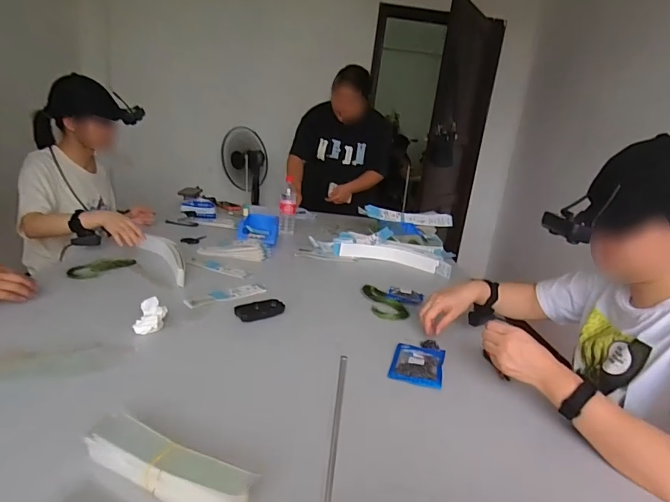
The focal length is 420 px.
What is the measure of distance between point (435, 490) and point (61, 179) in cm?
126.1

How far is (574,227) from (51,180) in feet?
4.342

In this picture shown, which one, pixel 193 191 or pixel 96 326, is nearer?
pixel 96 326

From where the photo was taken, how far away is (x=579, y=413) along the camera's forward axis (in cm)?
63.9

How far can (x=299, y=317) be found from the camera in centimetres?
95.7

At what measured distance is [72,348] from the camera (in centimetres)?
82.4

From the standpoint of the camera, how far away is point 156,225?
1446mm

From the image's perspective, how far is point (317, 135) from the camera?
2107 mm

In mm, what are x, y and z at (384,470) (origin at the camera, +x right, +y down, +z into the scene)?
(74, 325, 617)

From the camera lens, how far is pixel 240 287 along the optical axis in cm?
104.6

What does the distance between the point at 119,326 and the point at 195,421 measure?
42.7 cm

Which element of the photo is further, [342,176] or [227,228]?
[342,176]

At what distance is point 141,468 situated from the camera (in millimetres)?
463

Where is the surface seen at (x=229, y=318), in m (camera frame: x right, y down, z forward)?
(-0.222, 0.142, 0.877)

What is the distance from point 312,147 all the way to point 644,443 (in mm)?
1803

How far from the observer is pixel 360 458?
24.26 inches

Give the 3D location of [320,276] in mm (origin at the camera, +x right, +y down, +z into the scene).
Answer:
(-42, 70, 1165)

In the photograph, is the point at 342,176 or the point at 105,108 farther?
the point at 342,176

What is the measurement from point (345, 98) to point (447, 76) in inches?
27.60

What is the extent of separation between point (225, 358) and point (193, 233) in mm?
839

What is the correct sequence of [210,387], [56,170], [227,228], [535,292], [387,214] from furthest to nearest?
[387,214], [227,228], [56,170], [535,292], [210,387]

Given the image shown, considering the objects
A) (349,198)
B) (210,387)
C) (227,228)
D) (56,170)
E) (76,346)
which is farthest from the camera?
(349,198)

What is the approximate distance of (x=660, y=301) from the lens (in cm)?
70.5
